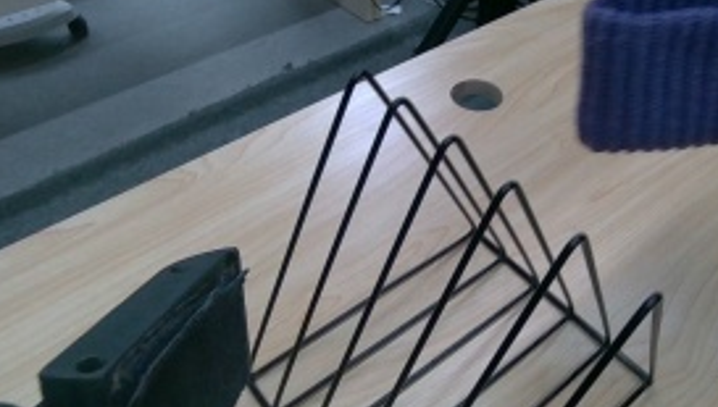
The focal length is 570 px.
Work out whether the spot at (403, 9) or the spot at (182, 342) is the more distant one.
A) the spot at (403, 9) B) the spot at (182, 342)
-> A
checking depth order, the spot at (679, 106) or the spot at (490, 287) nearer the camera?
A) the spot at (679, 106) B) the spot at (490, 287)
-> A
Need depth of the spot at (316, 405) from the camera.
A) 42.2 in B) 13.1 in C) 23.5 in
-> B
What's the z-distance of the spot at (280, 221) from the camera?
A) 17.1 in B) 29.8 in
-> A
